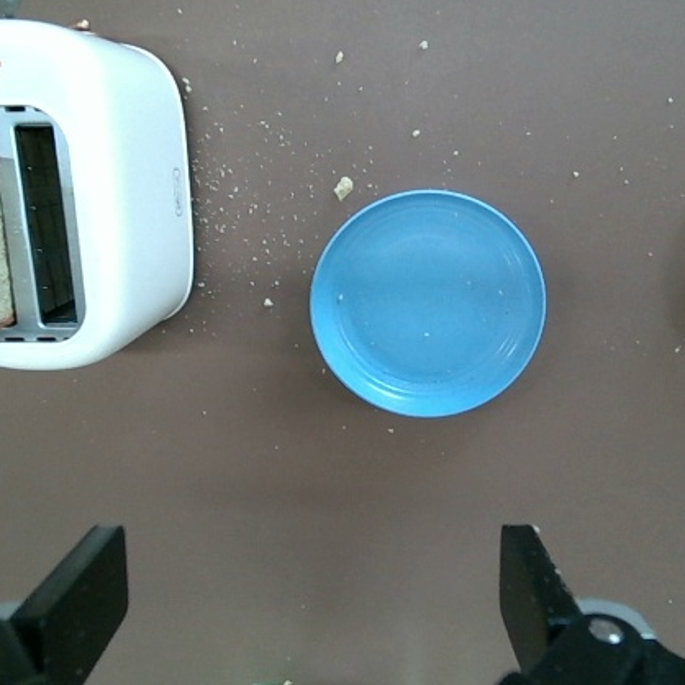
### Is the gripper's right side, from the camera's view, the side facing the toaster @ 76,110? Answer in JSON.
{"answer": "no"}

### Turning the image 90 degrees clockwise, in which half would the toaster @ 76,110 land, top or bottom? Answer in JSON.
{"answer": "top"}

